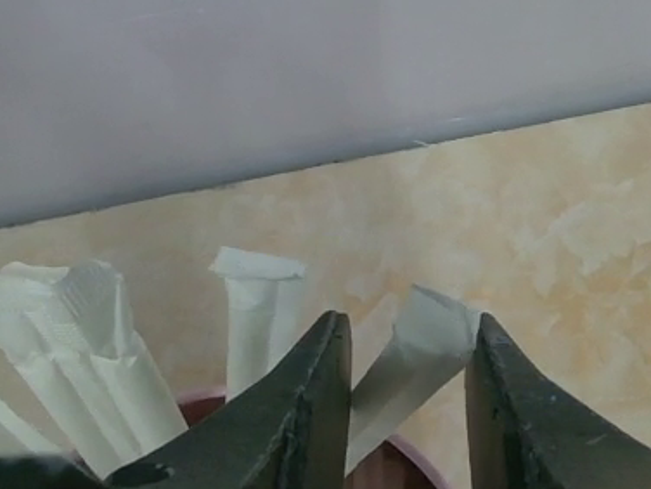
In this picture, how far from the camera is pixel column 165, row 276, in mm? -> 334 mm from the camera.
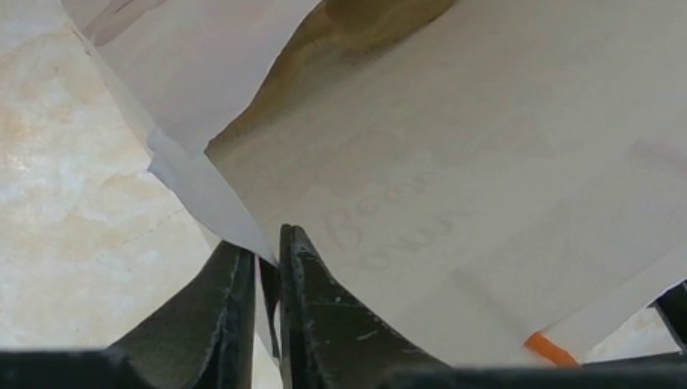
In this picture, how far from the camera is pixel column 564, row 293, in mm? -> 196 mm from the camera.
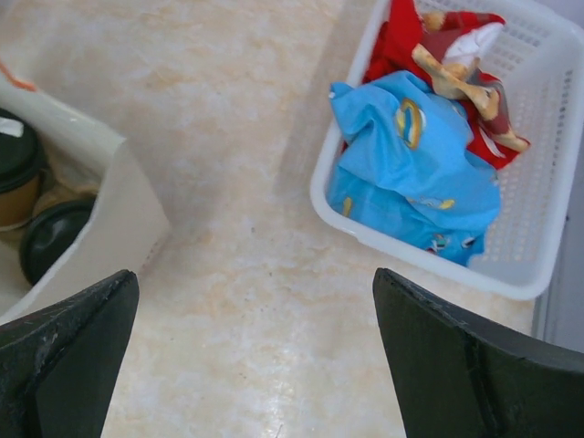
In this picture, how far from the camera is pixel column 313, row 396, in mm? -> 447 mm from the camera.
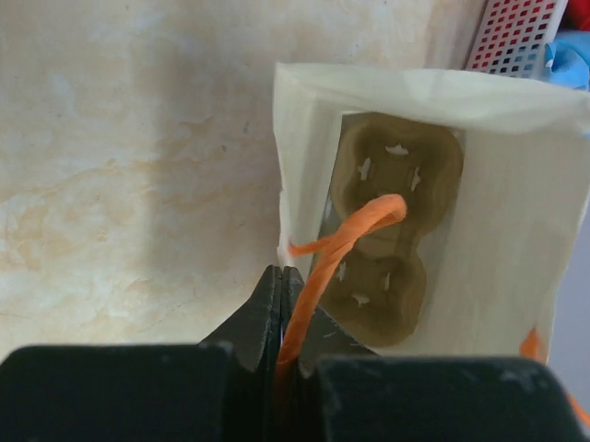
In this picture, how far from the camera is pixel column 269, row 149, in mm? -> 348 mm from the camera.
